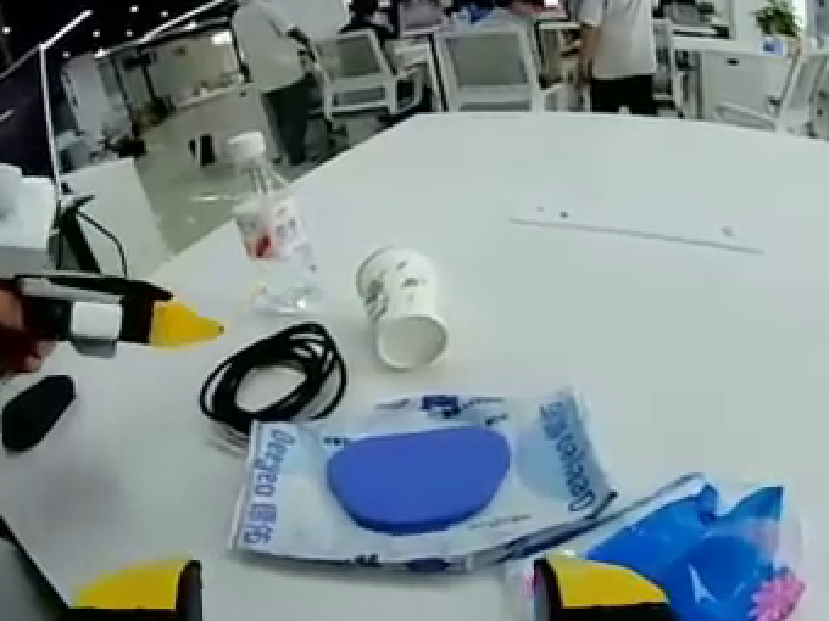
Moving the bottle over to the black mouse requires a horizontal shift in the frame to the left.
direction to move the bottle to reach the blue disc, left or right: right
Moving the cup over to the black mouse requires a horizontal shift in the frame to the left.
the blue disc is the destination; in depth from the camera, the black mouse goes closer
